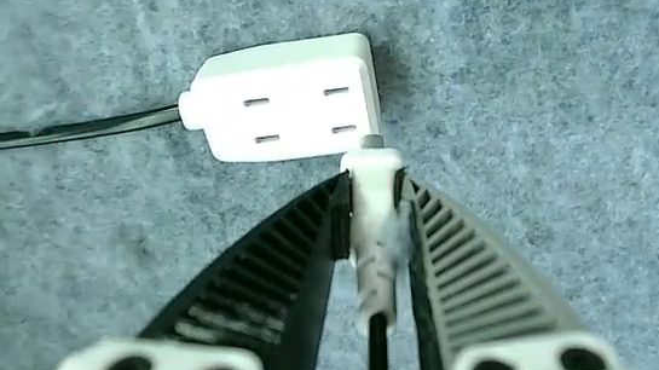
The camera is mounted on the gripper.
need width of the loose white plastic outlet block at column 288, row 100
Measure in metres. Number only. 0.033
Measure longest side of the loose white plastic outlet block at column 288, row 100. Measure in metres. Number only. 0.056
Which is the more distant of the loose white plastic outlet block at column 288, row 100 and the small white two-prong plug at column 376, row 232? loose white plastic outlet block
